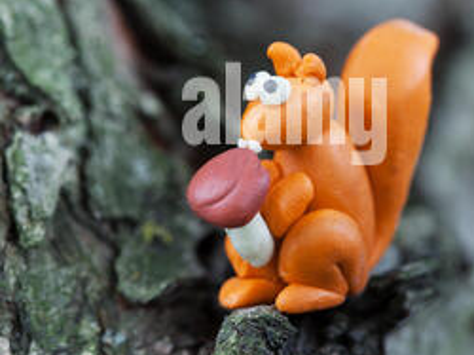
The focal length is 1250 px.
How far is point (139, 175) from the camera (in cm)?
21.6
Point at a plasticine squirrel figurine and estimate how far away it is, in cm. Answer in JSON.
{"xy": [317, 175], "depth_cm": 18.3}
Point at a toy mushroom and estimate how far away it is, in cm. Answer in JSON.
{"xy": [236, 202], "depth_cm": 17.2}
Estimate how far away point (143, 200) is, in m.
0.213
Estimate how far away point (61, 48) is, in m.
0.217
